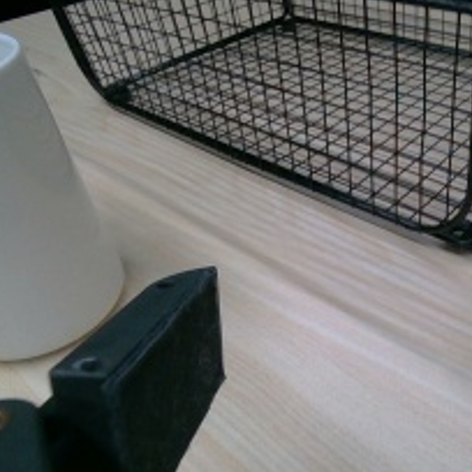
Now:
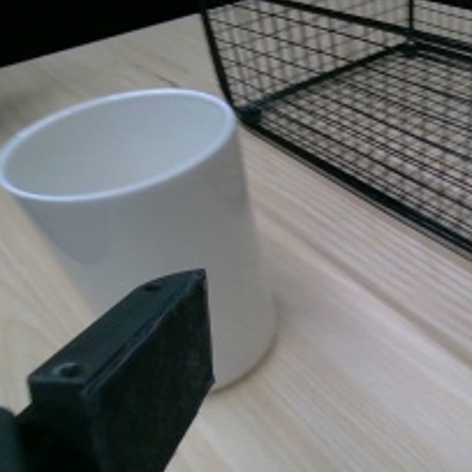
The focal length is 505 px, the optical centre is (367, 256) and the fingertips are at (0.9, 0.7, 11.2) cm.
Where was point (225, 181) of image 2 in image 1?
[24, 123]
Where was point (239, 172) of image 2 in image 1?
[46, 113]
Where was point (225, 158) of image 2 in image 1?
[7, 88]
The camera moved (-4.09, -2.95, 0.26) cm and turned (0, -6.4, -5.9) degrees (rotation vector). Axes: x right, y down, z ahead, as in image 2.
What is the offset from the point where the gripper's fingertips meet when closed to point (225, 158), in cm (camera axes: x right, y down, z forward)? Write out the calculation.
Match in image 1: (7, 88)
Lens distortion: small
With the camera's turn undone = (7, 88) rotated by (0, 6.4, 5.9) degrees = (103, 68)
Shift in x = 103 - 225 = -122 px
Pixels from centre = 103 - 367 = -264 px
Depth = (focal length × move right - pixels from centre × move ahead) / shift = (505 × (-4.09) - (-264) × 0.26) / (-122) = (-2065.45 - (-68.64)) / (-122) = -1996.81 / (-122) = 16.4 cm
Right of the camera = (x - centre x) × depth / focal length = (225 - 367) × 16.4 / 505 = -4.6 cm
Down from the camera = (y - centre y) × depth / focal length = (158 - 256) × 16.4 / 505 = -3.2 cm
Offset = (right, down, depth) - fingertips = (-4.6, -3.2, 16.4) - (0.9, 0.7, 11.2) = (-5.5, -3.9, 5.2) cm
Is that point where the fingertips would close? no
